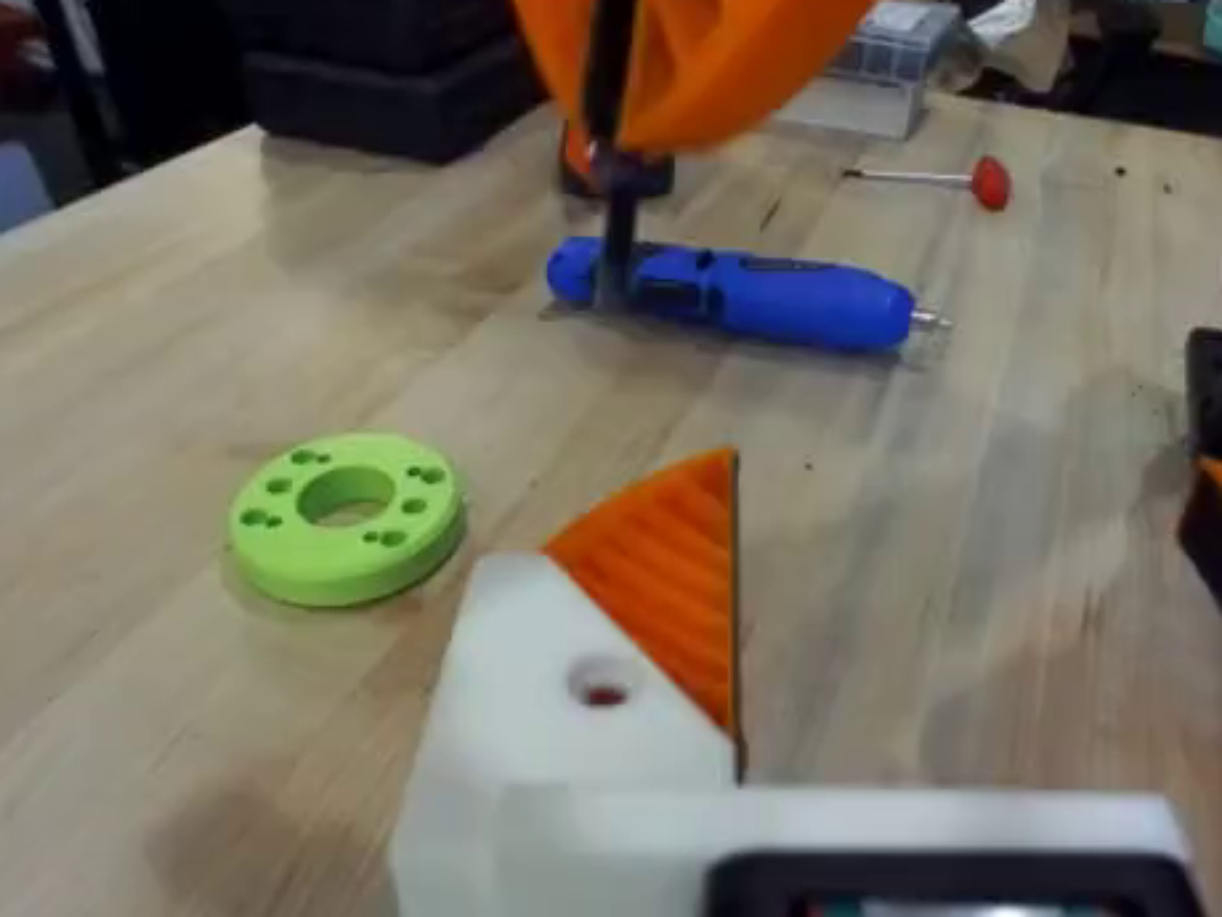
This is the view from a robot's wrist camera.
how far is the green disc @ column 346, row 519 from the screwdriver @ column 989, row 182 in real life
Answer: 516 millimetres
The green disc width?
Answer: 88 millimetres
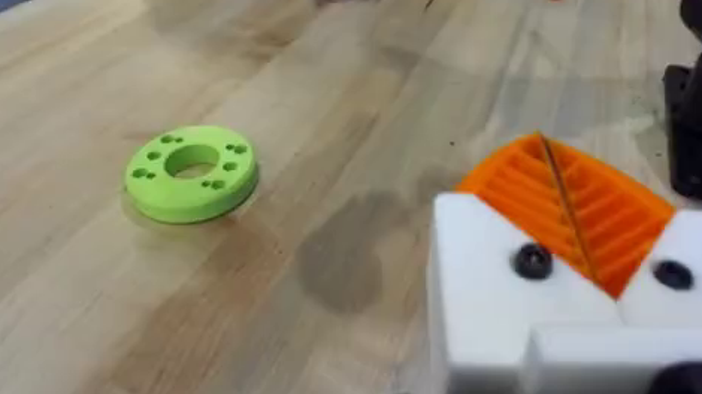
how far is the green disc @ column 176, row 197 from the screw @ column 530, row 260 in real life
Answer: 307 millimetres
